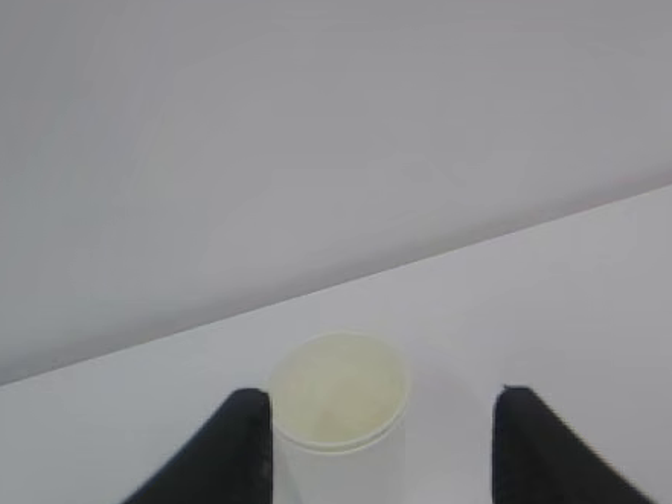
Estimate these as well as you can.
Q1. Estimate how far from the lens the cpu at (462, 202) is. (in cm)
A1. Not found.

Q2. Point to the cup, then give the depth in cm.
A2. (339, 454), 32.6 cm

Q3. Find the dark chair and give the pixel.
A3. No dark chair in view.

